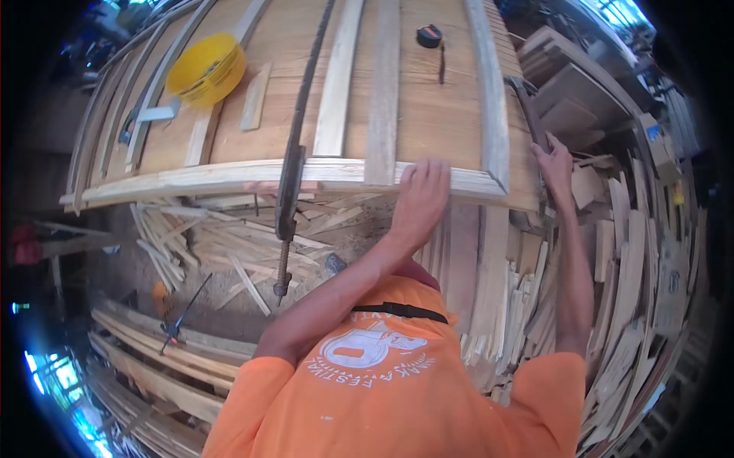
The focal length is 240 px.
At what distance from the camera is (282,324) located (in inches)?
12.65

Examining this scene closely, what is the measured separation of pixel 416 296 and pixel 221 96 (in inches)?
23.13

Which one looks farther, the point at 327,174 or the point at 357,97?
the point at 357,97

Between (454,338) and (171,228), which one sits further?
(171,228)

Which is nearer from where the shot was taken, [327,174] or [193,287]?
[327,174]

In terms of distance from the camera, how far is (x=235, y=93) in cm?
38.0

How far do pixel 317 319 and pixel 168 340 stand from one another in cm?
160.9

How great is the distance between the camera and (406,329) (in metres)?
0.375

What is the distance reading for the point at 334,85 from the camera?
1.143 feet

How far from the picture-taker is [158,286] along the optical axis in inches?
61.83

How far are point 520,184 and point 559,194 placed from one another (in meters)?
0.146

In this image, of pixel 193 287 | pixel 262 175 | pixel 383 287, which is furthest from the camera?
pixel 193 287

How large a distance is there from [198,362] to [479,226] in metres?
1.902

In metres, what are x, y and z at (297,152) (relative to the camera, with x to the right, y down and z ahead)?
(-0.110, -0.142, 0.338)

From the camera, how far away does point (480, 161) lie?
0.398m

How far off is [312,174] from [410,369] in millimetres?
312

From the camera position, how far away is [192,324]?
1633 mm

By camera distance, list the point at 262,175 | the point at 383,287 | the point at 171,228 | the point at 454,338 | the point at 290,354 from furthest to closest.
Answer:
the point at 171,228, the point at 383,287, the point at 454,338, the point at 262,175, the point at 290,354

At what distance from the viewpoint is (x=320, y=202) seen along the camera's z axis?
1463 millimetres

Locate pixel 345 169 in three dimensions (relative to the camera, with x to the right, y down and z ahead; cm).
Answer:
(-3.4, -11.7, 35.5)

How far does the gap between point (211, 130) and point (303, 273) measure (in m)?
1.231

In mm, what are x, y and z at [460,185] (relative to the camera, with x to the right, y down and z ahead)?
(151, -95, 353)

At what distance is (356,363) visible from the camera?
0.273m
